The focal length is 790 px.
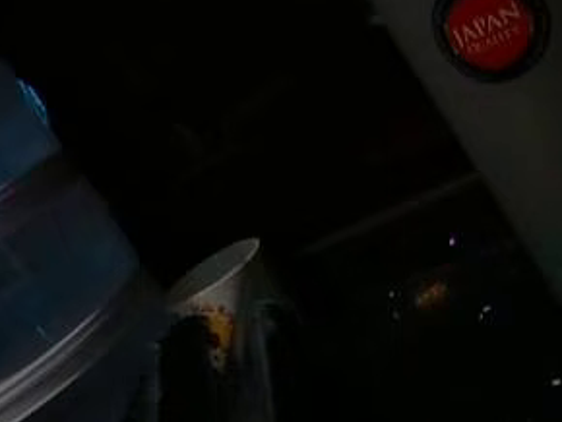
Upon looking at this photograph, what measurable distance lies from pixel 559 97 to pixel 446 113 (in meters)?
0.05

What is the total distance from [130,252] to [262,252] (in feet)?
0.31

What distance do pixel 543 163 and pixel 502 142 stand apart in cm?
2.0

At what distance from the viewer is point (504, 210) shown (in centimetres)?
40.4

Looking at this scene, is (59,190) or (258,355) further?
(59,190)

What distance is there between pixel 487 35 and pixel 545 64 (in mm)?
27

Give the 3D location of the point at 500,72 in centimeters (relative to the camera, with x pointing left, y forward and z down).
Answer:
(-9.4, 35.0, -6.0)

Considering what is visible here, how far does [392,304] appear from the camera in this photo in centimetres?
53.6

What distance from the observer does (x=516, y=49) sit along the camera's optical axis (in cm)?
34.3

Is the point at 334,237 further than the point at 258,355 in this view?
Yes

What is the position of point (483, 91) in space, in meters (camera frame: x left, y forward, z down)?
(-0.088, 0.358, -0.053)

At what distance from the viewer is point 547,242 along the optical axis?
392mm

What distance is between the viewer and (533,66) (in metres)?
0.34

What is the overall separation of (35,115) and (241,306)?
0.669 feet

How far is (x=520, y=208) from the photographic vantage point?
391 millimetres

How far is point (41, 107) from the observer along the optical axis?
0.56 metres

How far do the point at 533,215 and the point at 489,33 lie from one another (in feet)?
0.31

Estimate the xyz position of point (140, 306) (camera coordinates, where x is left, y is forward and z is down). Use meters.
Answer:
(0.093, 0.515, 0.063)

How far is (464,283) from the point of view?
50.9cm

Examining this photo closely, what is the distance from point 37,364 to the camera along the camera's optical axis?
1.566 ft
